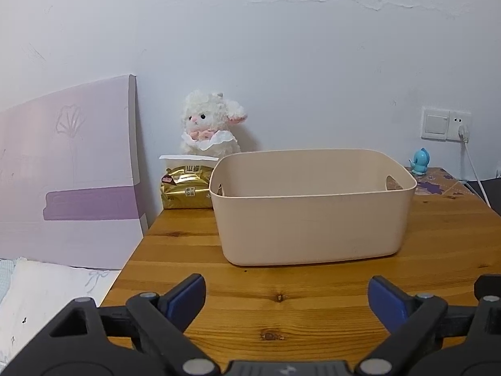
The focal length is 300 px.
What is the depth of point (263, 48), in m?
0.684
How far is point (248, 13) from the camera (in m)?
0.640
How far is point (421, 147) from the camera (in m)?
0.810
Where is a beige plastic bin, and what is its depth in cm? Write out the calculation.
Position in the image: (317, 204)
Edge pixels: (214, 210), (410, 203)
Size in the image = sqrt((410 - 214)^2 + (210 - 203)^2) = 196 px
True size ≈ 26.5 cm
Distance = focal length * true size / size in the image = 300 * 26.5 / 196 = 40.6 cm
